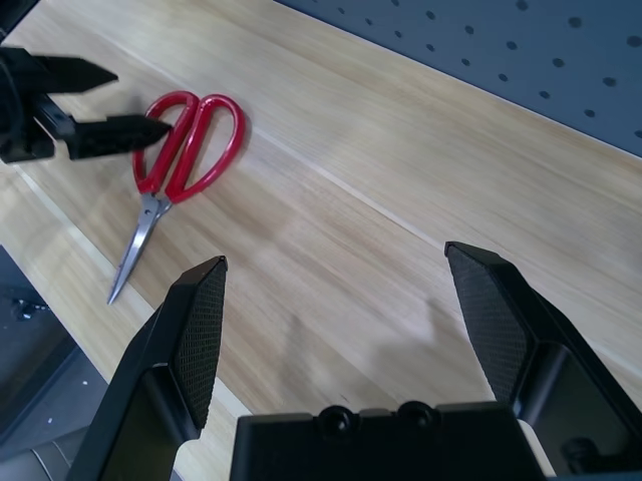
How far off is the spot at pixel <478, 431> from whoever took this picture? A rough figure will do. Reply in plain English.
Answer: The depth of the spot at pixel <478, 431> is 6 cm.
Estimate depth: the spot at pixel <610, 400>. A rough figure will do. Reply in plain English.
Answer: The depth of the spot at pixel <610, 400> is 7 cm.
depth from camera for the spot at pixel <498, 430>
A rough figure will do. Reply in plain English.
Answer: The photo places the spot at pixel <498, 430> at a depth of 6 cm.
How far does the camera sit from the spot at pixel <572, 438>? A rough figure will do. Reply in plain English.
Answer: The range from the camera to the spot at pixel <572, 438> is 7 cm.
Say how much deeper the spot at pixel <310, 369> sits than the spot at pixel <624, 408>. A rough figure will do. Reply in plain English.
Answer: Behind the spot at pixel <624, 408>, at a greater camera distance, sits the spot at pixel <310, 369>, by 15 cm.
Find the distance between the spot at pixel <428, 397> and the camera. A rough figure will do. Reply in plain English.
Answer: From the lens, the spot at pixel <428, 397> is about 20 cm away.
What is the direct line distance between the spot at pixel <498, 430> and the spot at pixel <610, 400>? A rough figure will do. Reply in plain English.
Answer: Straight-line distance, the spot at pixel <498, 430> to the spot at pixel <610, 400>: 2 cm.
